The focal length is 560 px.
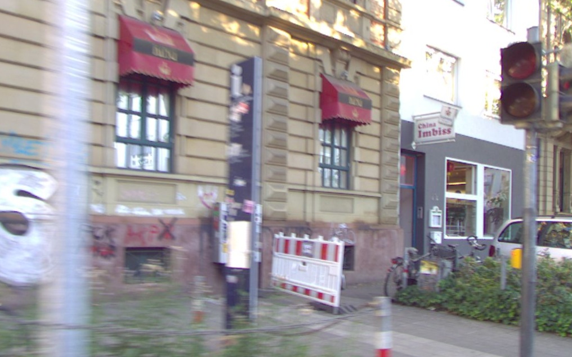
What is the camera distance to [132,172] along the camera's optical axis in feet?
28.4

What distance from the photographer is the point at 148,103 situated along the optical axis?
9153mm

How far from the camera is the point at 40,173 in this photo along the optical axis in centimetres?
772

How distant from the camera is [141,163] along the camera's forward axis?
900 cm

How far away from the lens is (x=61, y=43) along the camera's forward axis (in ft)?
7.20

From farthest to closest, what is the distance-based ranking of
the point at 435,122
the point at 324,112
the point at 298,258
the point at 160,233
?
the point at 435,122 → the point at 324,112 → the point at 298,258 → the point at 160,233

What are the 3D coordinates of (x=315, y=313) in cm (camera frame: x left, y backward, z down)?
(-43, -809, 190)

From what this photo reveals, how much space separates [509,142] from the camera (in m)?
18.5

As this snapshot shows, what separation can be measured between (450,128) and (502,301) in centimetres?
642

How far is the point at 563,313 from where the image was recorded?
25.8 feet

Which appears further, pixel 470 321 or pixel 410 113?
pixel 410 113

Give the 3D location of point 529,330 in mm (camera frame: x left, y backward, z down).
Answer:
(-3251, -7694, 1977)

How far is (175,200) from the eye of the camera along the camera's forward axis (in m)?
9.27

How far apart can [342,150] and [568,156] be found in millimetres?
13404

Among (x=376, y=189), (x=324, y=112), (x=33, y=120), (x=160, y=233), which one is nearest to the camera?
(x=33, y=120)

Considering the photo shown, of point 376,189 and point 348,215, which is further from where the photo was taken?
point 376,189

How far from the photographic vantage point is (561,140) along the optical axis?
2117 centimetres

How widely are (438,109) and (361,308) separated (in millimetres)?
7204

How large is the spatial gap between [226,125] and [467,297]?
493 cm

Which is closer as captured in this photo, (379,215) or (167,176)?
(167,176)

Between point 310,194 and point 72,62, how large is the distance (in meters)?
9.61

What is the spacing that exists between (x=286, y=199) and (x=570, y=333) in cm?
533

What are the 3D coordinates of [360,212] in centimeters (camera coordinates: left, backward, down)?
(-165, -1277, 76)
